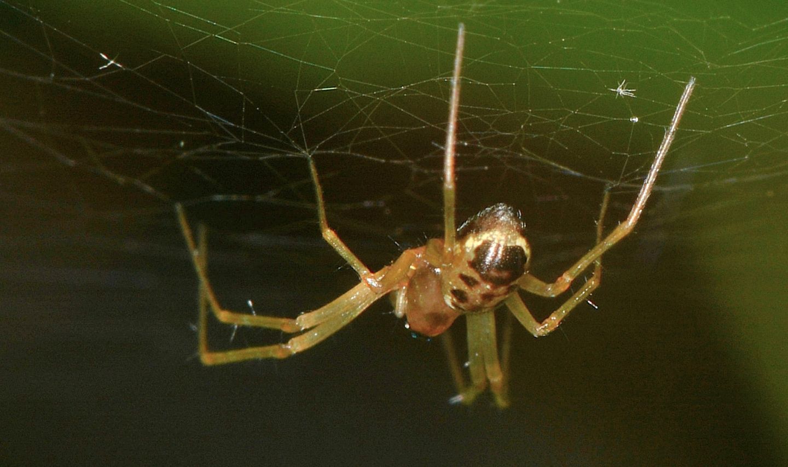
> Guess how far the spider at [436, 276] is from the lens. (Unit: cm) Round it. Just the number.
2
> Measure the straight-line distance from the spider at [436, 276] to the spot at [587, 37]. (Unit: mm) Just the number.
7
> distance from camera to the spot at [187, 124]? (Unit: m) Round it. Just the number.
0.02
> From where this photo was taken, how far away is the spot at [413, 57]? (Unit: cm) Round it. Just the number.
2
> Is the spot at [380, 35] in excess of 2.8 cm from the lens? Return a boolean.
false
